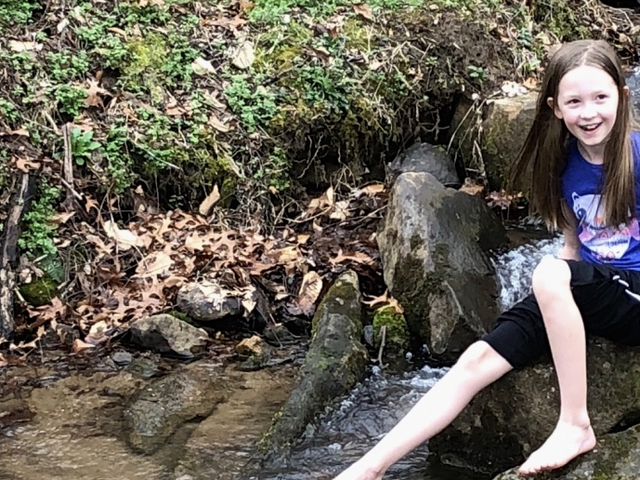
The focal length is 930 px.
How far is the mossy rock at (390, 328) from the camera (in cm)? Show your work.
Edge pixels: (390, 303), (390, 357)
True size: about 30.9 cm
Size in pixels = 357 - 303 = 54 px
Distance from the camera = focal length * true size / size in pixels = 930 * 30.9 / 54 = 532.2 cm
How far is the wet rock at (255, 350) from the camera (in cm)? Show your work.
Edge pixels: (235, 348), (272, 348)
True size: about 21.4 cm
Size in pixels = 272 - 235 = 37 px
Distance from the camera = focal length * true size / size in pixels = 930 * 21.4 / 37 = 537.9 cm
